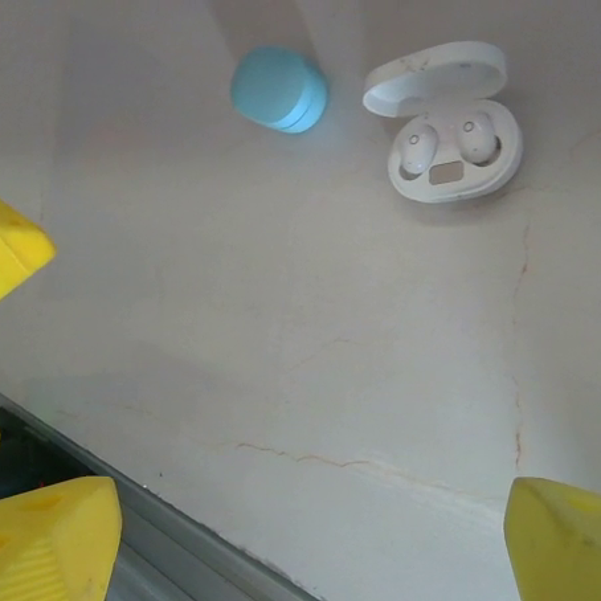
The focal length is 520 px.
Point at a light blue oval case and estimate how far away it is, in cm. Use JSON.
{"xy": [279, 92], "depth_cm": 27.9}
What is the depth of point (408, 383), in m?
0.256
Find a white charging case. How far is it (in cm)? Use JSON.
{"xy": [442, 82], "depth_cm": 21.6}
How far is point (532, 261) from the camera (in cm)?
22.0
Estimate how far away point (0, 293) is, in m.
0.246
